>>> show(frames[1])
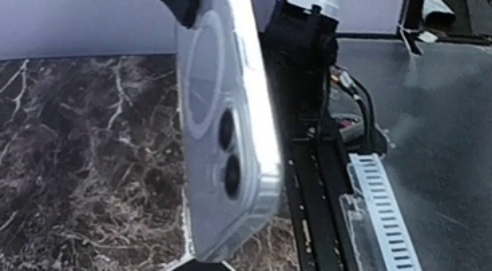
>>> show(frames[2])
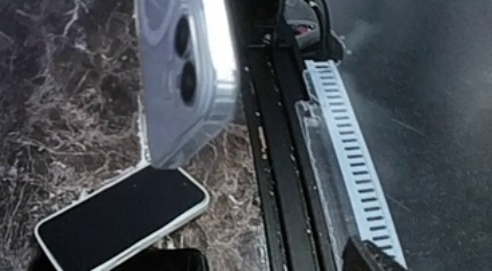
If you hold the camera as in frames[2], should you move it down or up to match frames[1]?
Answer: up
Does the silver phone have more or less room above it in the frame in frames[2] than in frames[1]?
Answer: less
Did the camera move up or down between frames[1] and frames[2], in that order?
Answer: down
